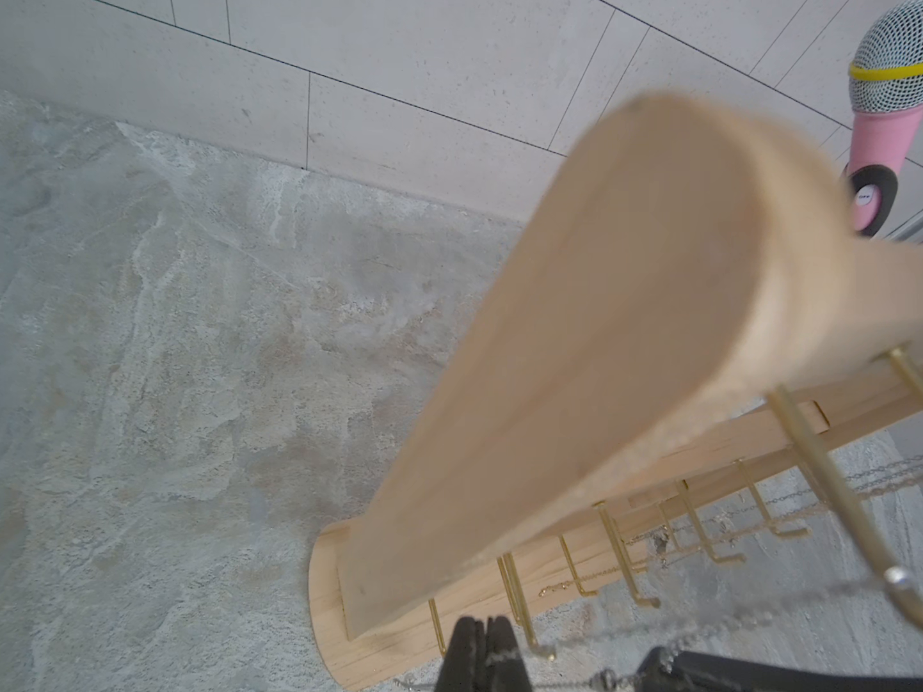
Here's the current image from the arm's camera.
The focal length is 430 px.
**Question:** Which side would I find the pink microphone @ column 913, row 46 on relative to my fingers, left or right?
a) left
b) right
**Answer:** b

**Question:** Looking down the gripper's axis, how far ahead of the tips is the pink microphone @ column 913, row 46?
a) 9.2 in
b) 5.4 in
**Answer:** a

